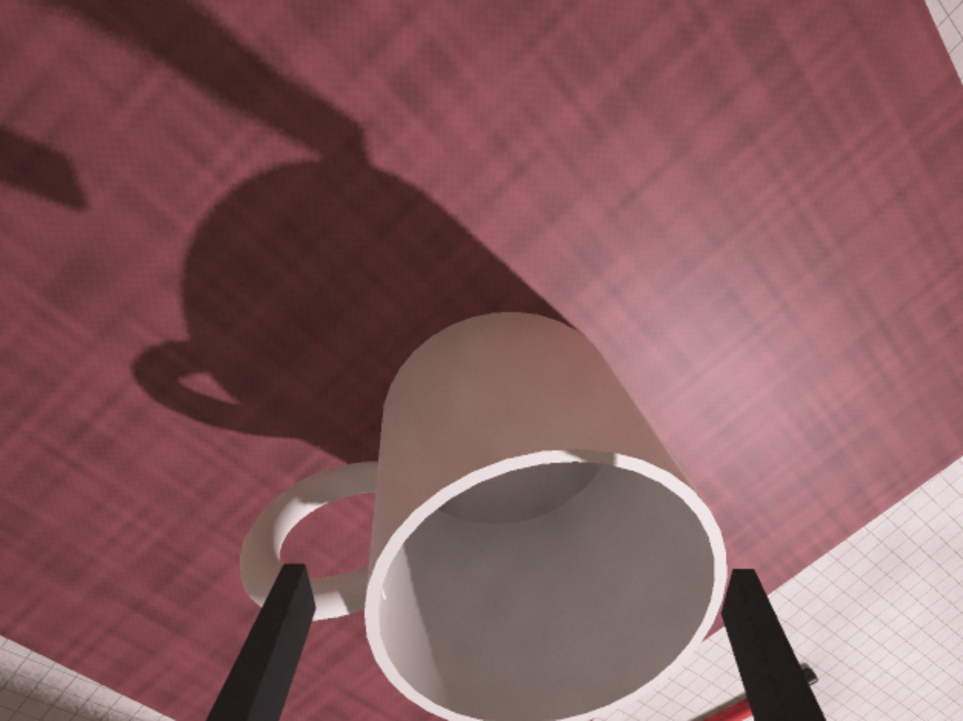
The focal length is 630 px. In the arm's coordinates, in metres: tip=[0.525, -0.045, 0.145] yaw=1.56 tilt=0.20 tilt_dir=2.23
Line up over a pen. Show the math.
Pen: at (729, 715)
Going straight down, the gripper lands at: (471, 359)
Offset right in the image ≈ 0.120 m
Offset up in the image ≈ -0.196 m
Image right, in the arm's axes = (cos(yaw), sin(yaw)) = (cos(1.56), sin(1.56)) = (0.011, 1.000)
Image up, in the arm's axes = (-sin(yaw), cos(yaw)) = (-1.000, 0.011)
Move = offset right × image right + offset up × image up = 0.120 × (0.011, 1.000) + (-0.196) × (-1.000, 0.011) = (0.197, 0.118) m
Goal = tip + move = (0.525, -0.045) + (0.197, 0.118) = (0.722, 0.073) m
Distance to move = √(0.197² + 0.118²) = 0.230 m
Already lined up (within 0.02 m)? 0.230 ≥ 0.02, so no
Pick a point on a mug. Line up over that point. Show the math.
Mug: at (519, 549)
Going straight down, the gripper lands at: (471, 359)
Offset right in the image ≈ 0.014 m
Offset up in the image ≈ -0.069 m
Image right, in the arm's axes = (cos(yaw), sin(yaw)) = (cos(1.56), sin(1.56)) = (0.011, 1.000)
Image up, in the arm's axes = (-sin(yaw), cos(yaw)) = (-1.000, 0.011)
Move = offset right × image right + offset up × image up = 0.014 × (0.011, 1.000) + (-0.069) × (-1.000, 0.011) = (0.069, 0.013) m
Goal = tip + move = (0.525, -0.045) + (0.069, 0.013) = (0.594, -0.032) m
Distance to move = √(0.069² + 0.013²) = 0.070 m
Already lined up (within 0.02 m)? 0.070 ≥ 0.02, so no
